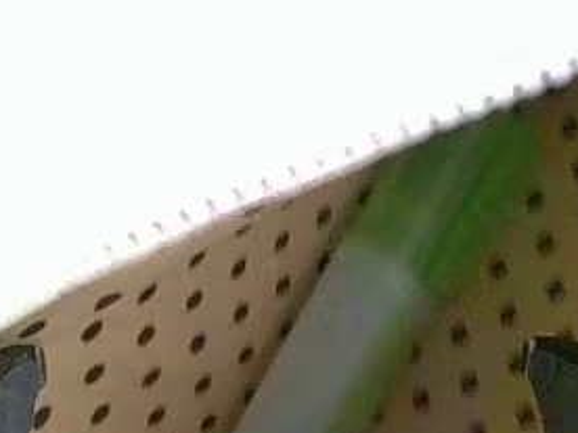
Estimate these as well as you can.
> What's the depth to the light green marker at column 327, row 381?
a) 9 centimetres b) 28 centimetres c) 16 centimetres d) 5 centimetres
c
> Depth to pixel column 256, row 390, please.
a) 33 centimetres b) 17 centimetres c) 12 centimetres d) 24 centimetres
b
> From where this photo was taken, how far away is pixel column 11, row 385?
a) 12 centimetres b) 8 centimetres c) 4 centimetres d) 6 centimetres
b
